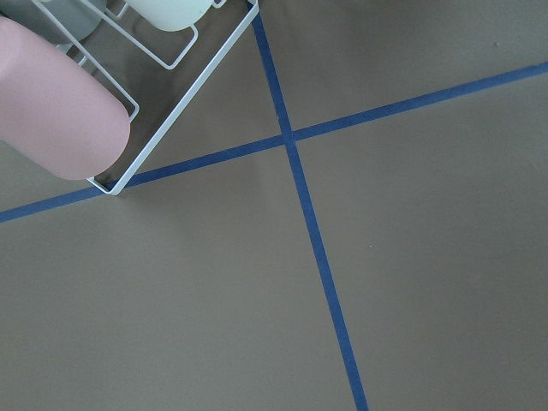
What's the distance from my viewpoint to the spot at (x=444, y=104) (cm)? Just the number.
36.2
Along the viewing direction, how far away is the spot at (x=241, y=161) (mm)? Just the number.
369
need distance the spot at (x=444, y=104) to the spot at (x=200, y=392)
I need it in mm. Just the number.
341
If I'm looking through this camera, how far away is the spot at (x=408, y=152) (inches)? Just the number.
14.2
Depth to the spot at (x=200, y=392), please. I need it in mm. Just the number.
355
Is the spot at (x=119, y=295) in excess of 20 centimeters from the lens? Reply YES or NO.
YES.
